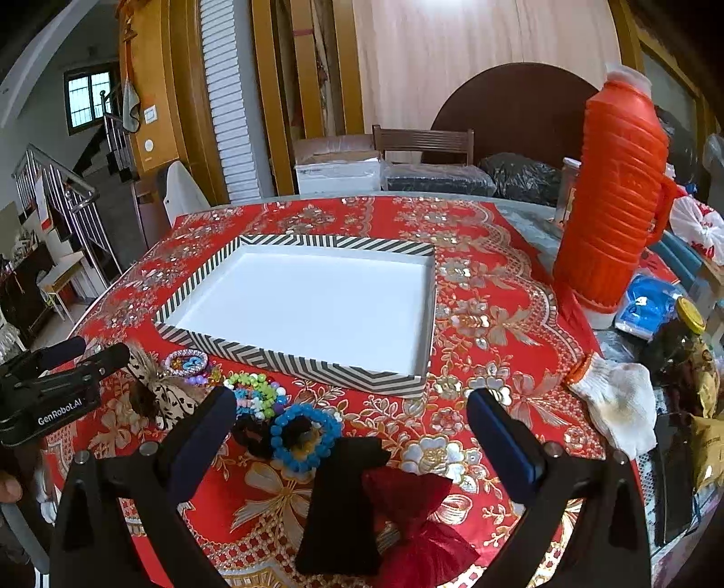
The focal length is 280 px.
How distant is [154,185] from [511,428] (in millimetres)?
1557

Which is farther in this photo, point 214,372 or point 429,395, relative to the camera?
point 214,372

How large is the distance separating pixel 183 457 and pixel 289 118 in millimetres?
1385

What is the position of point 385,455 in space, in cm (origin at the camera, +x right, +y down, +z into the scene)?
(2.6, 10.5, 18.0)

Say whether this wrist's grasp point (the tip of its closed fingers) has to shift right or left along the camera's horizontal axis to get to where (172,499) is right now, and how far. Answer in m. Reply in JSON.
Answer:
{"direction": "left", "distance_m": 0.050}

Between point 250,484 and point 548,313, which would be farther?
point 548,313

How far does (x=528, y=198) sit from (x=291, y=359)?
0.870 m

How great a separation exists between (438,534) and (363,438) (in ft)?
0.300

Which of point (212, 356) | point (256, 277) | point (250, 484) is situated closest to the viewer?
point (250, 484)

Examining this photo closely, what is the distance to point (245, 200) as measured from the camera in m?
1.247

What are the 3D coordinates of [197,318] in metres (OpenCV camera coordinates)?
(-0.210, 0.013, 0.342)

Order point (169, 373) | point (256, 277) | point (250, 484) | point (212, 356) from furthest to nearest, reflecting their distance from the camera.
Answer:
point (256, 277) > point (212, 356) > point (169, 373) > point (250, 484)

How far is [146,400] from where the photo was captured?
0.694 feet

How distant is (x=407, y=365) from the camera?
0.857 ft

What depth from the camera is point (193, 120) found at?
92.9 centimetres

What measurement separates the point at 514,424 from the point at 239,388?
0.232 m

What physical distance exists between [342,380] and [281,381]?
65 mm

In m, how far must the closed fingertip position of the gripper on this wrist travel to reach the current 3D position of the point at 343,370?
0.098

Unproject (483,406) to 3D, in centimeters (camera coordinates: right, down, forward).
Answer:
(5.0, 3.6, 9.1)

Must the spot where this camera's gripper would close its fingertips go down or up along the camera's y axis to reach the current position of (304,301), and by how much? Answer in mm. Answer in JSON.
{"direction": "up", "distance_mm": 46}

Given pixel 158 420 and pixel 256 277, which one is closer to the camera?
pixel 158 420

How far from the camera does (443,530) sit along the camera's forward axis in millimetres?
131

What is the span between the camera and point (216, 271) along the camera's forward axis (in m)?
0.409

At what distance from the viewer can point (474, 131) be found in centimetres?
91.9

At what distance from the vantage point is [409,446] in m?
0.200

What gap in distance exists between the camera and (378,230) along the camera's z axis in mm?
499

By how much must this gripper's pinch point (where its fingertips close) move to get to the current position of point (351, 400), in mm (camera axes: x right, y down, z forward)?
(0, 46, 111)
